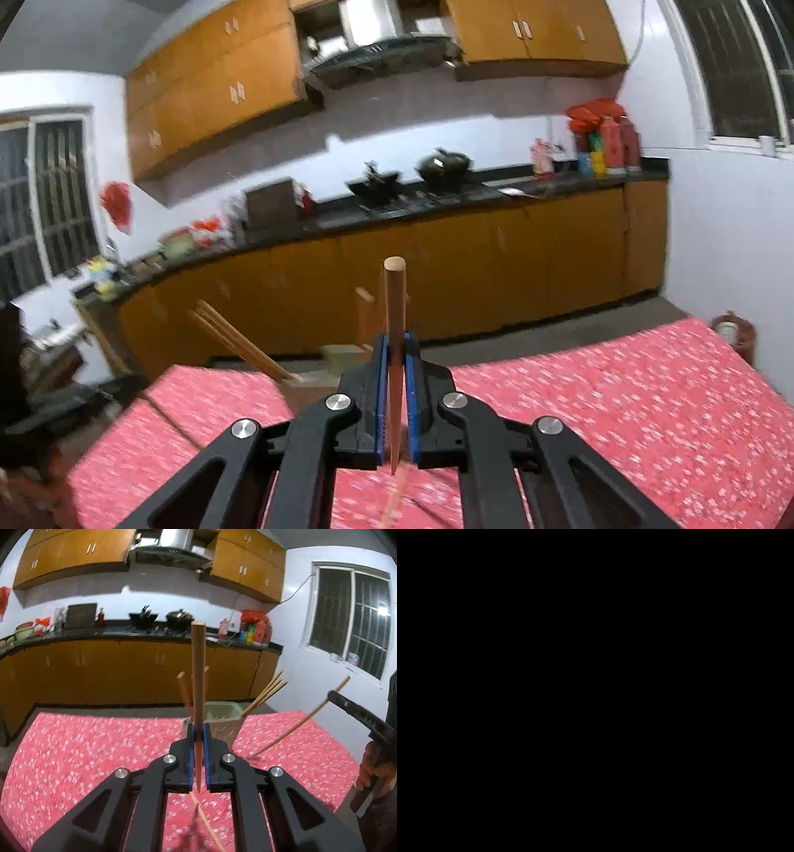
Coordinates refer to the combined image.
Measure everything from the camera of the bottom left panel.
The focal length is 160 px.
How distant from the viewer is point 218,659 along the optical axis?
1.574 metres

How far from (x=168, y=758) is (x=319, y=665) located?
73.98 inches

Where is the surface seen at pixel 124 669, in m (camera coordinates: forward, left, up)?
(1.290, 0.663, 0.186)

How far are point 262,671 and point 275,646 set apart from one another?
1.455 feet

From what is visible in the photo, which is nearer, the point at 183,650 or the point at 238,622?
the point at 183,650

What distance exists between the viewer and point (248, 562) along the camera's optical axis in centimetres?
133.1

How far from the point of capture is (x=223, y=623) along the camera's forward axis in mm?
1901

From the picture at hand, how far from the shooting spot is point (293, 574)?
1392 millimetres

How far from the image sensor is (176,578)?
151.4cm

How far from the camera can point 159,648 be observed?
132.0 centimetres

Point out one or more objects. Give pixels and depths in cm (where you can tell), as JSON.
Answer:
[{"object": "loose chopstick", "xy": [209, 826]}, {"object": "green holder", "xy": [222, 725], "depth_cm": 31.0}]

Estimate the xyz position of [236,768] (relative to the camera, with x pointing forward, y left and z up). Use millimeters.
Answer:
(71, -20, -39)

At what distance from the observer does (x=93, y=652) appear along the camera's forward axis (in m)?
1.104

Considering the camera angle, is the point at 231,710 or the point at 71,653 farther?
the point at 71,653

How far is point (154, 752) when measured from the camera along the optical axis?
362mm

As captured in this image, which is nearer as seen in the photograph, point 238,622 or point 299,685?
point 299,685

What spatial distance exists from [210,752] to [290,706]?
202.1 cm

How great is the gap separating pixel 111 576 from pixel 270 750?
6.875 feet
